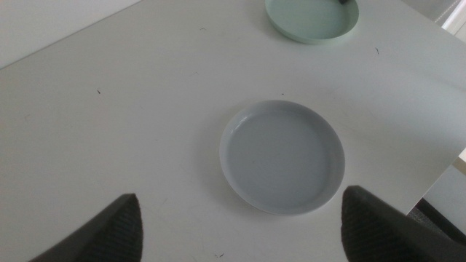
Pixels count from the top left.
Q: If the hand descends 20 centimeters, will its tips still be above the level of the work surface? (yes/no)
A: Yes
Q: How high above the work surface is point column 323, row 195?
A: 1.7 centimeters
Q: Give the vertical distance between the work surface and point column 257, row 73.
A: 0.0 centimeters
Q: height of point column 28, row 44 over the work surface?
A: 3.9 centimeters
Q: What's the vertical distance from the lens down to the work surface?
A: 45.0 centimeters
